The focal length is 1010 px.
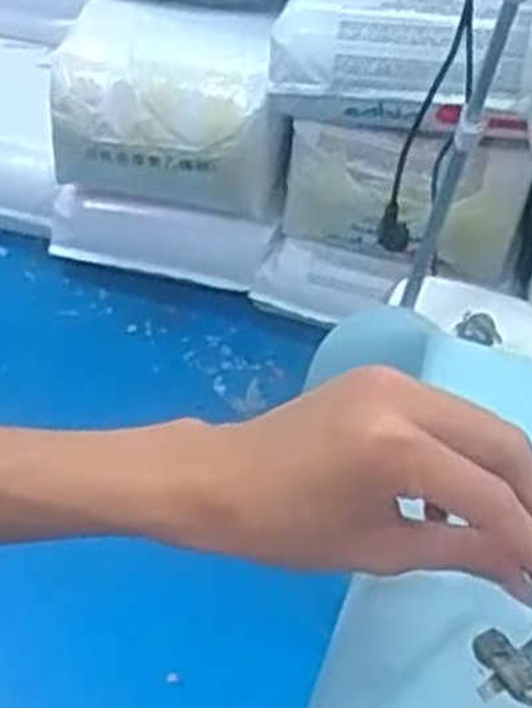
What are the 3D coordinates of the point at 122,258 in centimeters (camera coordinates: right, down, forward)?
(-23.6, -15.6, 162.2)

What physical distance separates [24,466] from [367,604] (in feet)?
0.559

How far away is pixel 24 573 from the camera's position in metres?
1.234

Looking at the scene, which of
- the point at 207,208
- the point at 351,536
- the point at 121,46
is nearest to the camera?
the point at 351,536

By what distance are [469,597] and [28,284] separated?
50.46 inches

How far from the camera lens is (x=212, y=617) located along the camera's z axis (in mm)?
1224

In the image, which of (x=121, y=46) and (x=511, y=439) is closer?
(x=511, y=439)

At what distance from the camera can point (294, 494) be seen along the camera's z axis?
38.6 cm

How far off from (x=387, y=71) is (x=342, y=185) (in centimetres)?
19.4

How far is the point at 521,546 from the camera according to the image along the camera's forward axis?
38.5 centimetres

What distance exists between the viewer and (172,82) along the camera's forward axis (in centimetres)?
134.7

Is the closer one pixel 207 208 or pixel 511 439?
pixel 511 439

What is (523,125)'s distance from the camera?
127.5 cm

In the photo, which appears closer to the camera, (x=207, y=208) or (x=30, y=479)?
(x=30, y=479)

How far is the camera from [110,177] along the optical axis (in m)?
1.451

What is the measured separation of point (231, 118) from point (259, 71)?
0.075 meters

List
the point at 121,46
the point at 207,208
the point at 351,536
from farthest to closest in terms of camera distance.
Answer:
1. the point at 207,208
2. the point at 121,46
3. the point at 351,536

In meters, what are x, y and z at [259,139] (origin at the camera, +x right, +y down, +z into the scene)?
(-0.012, -0.306, 1.434)

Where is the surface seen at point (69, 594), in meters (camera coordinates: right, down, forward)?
(-0.246, 0.299, 1.232)

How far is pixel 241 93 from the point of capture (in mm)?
1339

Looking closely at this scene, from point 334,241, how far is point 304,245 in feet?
0.175

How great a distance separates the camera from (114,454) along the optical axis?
42.0cm

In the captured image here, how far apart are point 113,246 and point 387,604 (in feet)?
4.035
